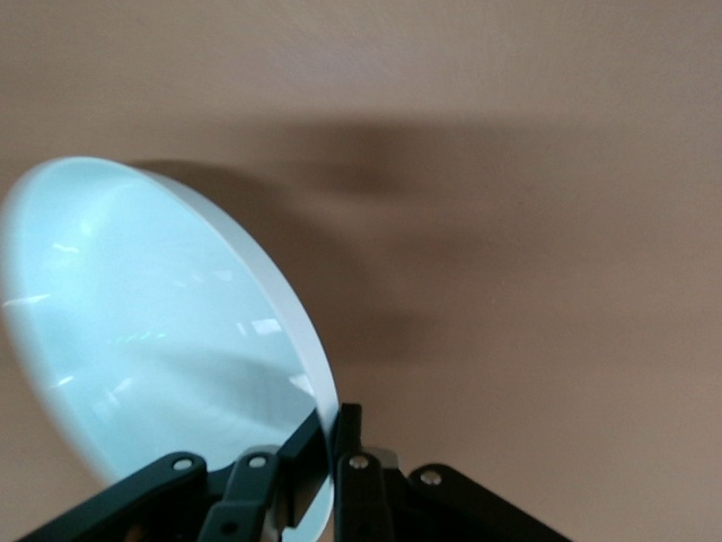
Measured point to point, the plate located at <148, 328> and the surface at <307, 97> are 12 cm apart.
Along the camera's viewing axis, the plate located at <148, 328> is 19 cm out.
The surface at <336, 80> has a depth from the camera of 18 cm.
